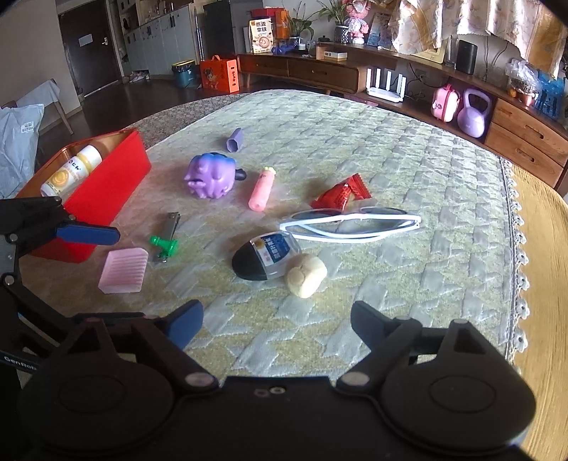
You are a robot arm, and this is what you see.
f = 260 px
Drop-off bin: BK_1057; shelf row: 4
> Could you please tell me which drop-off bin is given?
The drop-off bin is BK_1057.
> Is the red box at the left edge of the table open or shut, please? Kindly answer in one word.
Open
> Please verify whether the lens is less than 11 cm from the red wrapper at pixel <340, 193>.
no
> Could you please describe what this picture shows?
A robot's black gripper with blue-grey fingertips is over a table with a pale patterned cover, where various small objects are scattered, with wooden cabinets in the background.
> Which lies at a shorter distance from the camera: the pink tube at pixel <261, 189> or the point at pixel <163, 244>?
the point at pixel <163, 244>
